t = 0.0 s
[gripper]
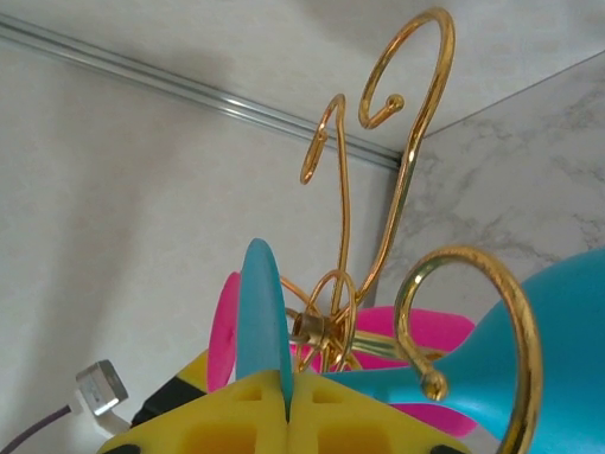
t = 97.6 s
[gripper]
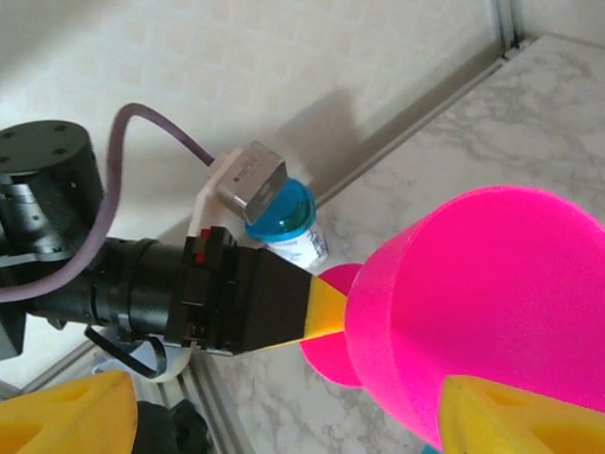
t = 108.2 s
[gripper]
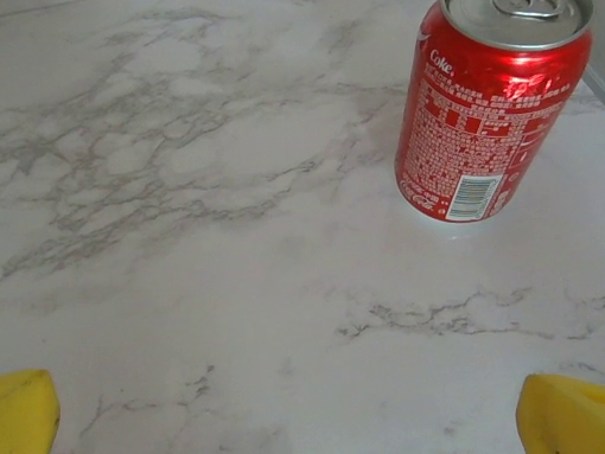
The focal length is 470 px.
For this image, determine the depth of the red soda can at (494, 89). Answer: 17.4 cm
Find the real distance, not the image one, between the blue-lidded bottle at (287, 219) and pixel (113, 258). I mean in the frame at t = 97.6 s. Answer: 33.3 cm
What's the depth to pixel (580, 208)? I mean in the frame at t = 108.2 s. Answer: 26.1 cm
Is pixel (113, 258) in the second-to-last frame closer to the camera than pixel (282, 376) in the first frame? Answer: Nope
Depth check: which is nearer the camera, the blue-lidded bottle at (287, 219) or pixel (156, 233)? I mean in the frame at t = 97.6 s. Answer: The blue-lidded bottle at (287, 219)
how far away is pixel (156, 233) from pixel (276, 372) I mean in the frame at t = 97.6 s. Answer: 27.7 cm
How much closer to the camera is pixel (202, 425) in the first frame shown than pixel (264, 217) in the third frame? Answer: 19.7 cm
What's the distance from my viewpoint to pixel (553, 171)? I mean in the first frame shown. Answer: 53.4 cm
